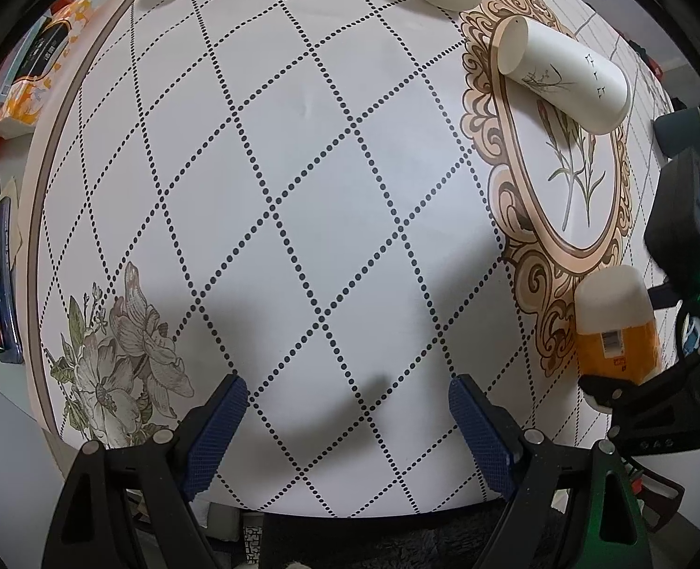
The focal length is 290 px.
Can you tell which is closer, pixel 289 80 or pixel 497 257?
pixel 289 80

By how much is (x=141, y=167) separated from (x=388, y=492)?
0.405m

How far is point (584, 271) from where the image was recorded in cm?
25.7

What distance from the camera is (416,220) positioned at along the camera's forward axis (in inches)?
8.92

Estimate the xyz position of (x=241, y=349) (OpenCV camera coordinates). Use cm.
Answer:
(-8.8, 5.2, 21.7)

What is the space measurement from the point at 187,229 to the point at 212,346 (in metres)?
0.099

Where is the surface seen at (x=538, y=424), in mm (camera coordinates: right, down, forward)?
(234, 169, 267)

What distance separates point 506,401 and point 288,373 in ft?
0.742

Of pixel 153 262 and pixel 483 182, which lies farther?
pixel 483 182

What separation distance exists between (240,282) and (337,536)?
371mm

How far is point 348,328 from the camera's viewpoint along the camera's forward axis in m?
0.227

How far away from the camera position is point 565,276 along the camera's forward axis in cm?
25.2

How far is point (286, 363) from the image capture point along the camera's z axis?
0.223m

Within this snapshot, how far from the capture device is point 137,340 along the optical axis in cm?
20.3

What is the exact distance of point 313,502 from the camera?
0.780 ft

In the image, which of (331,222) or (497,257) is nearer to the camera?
(331,222)

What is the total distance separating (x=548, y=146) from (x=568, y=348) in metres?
0.234

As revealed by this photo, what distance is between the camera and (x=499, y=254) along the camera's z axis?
0.239 m

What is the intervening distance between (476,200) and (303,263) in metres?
0.160

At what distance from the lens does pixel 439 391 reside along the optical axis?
0.796 feet

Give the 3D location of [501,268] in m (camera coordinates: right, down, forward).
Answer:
(0.141, -0.016, 0.240)
